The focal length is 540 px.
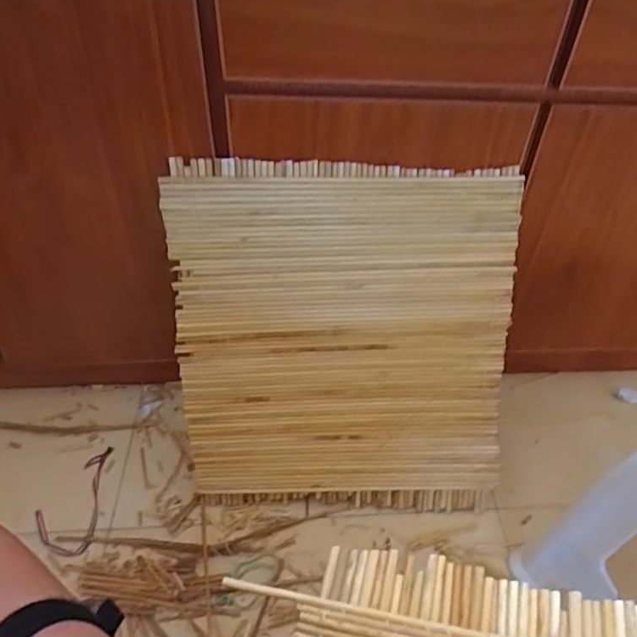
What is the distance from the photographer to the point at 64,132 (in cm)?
62.3

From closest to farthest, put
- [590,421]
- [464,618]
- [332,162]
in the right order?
[464,618] < [332,162] < [590,421]

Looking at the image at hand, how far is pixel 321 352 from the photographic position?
2.463 ft

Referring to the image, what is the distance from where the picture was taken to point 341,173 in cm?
68.0

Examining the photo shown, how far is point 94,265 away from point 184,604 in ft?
1.558

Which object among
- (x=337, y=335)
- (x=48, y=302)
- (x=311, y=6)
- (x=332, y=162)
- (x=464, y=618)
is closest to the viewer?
(x=464, y=618)

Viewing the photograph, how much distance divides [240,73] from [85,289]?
1.305 ft

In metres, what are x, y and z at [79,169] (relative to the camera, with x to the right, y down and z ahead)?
(-0.281, -0.176, 0.658)

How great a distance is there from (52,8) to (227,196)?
0.243m

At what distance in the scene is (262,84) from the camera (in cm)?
60.8

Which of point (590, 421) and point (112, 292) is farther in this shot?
point (590, 421)

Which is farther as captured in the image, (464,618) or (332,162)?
(332,162)

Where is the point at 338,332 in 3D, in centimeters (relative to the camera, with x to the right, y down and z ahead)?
(2.8, 1.9, 74.4)

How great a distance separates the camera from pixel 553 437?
939mm

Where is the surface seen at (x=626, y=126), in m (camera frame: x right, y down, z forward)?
(0.395, -0.247, 0.676)

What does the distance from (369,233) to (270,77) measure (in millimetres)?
219

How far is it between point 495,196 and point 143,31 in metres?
0.450

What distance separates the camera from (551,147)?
2.272 feet

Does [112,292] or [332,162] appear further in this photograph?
[112,292]

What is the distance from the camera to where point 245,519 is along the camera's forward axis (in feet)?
2.675

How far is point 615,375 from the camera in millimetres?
1019

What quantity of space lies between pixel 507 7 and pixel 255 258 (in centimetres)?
40.1

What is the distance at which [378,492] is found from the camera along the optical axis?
812 mm
